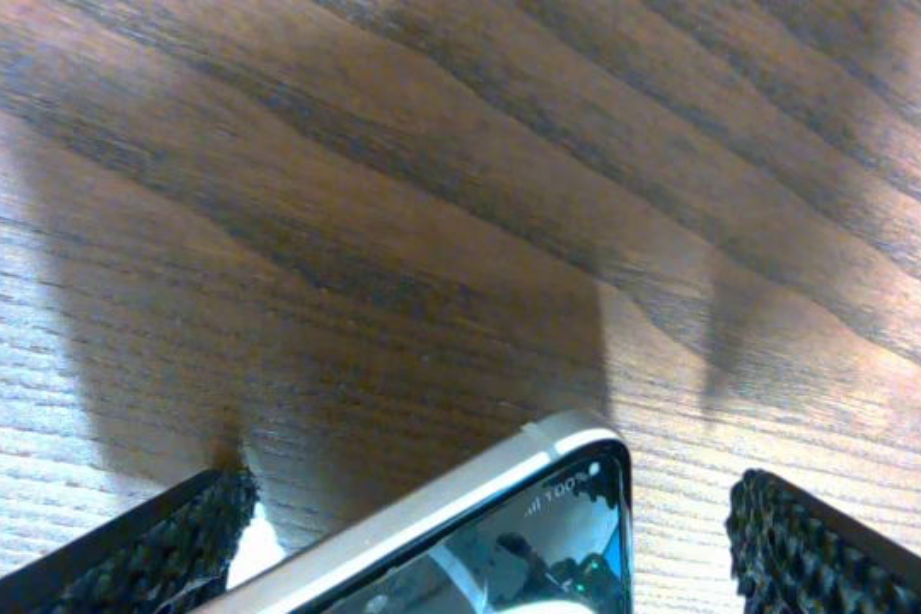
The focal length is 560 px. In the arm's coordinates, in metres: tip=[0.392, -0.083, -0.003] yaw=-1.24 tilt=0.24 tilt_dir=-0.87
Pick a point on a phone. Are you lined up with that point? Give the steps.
Phone: at (503, 543)
Going straight down, the gripper lands at: (470, 467)
Gap right in the image ≈ -0.003 m
Gap up in the image ≈ 0.015 m (as if seen from straight overhead; perspective puts the point's pixel below the landing spot)
Image right, in the arm's axes = (cos(yaw), sin(yaw)) = (cos(-1.24), sin(-1.24)) = (0.325, -0.946)
Image up, in the arm's axes = (-sin(yaw), cos(yaw)) = (0.946, 0.325)
Move = gap right * image right + gap up * image up = -0.003 * (0.325, -0.946) + 0.015 * (0.946, 0.325) = (0.013, 0.008) m
Goal = tip + move = (0.392, -0.083) + (0.013, 0.008) = (0.405, -0.075) m
Distance to move = sqrt(0.013^2 + 0.008^2) = 0.015 m
Lined up (within 0.02 m)? 0.015 < 0.02, so yes
